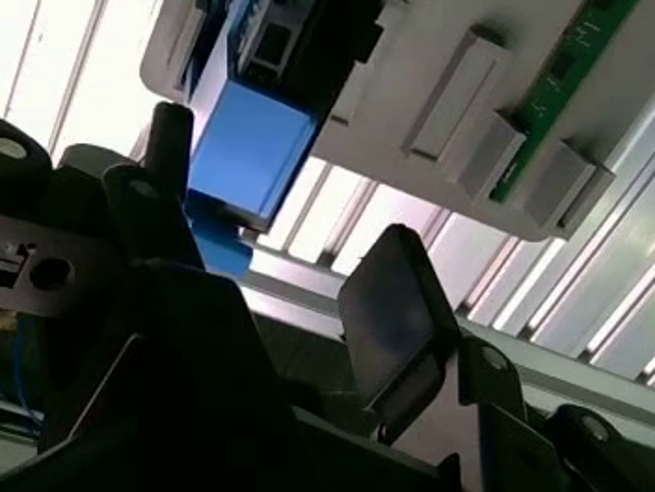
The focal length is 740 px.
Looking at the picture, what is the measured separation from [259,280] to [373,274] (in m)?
0.220

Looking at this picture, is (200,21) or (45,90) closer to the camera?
(200,21)

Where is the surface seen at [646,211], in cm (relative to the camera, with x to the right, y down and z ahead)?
(15.0, -1.6, 37.3)

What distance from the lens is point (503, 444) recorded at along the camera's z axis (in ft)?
0.315

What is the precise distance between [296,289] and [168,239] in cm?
26.9

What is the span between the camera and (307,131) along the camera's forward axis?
158mm

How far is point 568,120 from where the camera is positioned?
334 millimetres

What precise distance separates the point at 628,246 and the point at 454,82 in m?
0.135

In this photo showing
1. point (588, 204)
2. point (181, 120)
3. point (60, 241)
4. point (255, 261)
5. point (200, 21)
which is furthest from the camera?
point (255, 261)

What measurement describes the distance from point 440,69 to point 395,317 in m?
0.198

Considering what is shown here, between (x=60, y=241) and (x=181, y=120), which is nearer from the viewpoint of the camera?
(x=60, y=241)

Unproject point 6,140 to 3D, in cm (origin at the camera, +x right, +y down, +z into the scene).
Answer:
(-4.7, -1.5, 10.2)

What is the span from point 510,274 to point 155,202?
296 mm

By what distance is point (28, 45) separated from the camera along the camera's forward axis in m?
0.291

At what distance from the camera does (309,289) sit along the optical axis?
1.219 ft

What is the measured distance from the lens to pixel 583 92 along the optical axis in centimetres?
32.9

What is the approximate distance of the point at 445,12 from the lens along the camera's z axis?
0.989 feet

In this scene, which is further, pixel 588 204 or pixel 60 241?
pixel 588 204

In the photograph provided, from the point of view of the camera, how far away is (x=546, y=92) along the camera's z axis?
1.031 feet

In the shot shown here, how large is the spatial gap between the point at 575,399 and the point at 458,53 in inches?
8.69

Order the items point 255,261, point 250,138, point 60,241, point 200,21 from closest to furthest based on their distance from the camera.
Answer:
point 60,241 → point 250,138 → point 200,21 → point 255,261

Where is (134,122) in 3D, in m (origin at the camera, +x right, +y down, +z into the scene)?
(-0.084, -0.054, 0.314)

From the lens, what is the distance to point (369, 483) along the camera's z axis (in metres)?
0.086
